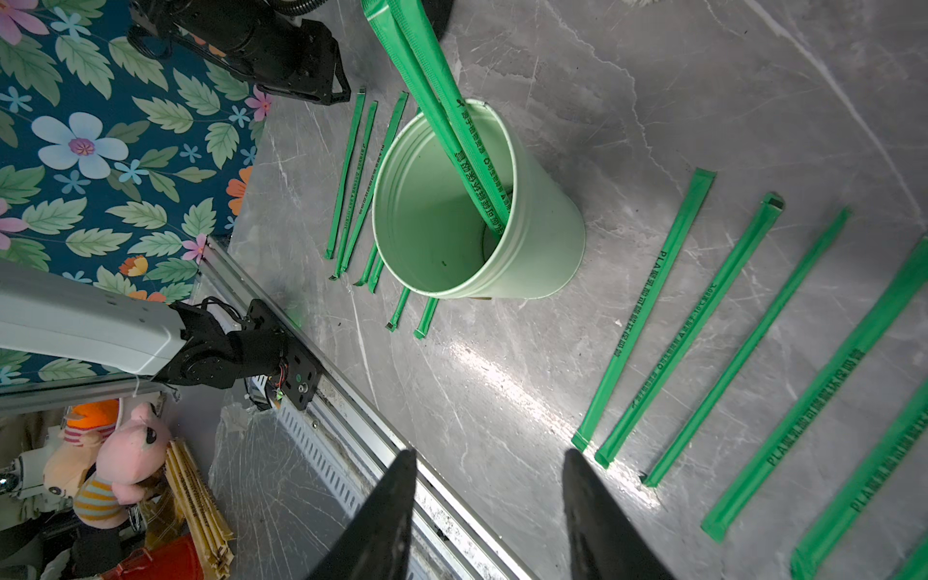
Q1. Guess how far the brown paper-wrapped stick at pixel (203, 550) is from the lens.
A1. I'd estimate 53.3 cm.

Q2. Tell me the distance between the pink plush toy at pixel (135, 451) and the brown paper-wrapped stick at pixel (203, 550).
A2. approx 22.5 cm

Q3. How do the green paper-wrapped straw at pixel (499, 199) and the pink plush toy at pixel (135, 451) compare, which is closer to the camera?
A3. The green paper-wrapped straw, by the look of it.

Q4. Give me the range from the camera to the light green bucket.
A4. Roughly 25.5 cm from the viewpoint.

